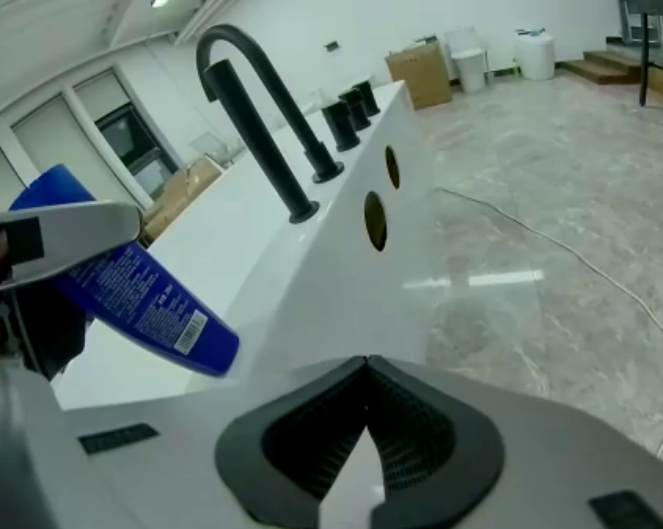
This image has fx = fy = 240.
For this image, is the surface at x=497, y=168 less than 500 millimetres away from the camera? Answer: no
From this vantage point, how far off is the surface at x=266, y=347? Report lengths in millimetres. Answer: It's 185 millimetres away.
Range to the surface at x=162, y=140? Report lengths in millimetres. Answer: That's 2940 millimetres.
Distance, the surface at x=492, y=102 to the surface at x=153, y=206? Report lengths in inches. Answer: It's about 140 inches.
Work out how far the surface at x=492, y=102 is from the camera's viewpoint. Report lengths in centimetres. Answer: The depth is 152 centimetres.
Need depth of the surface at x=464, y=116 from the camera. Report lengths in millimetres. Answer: It's roughly 1549 millimetres from the lens.
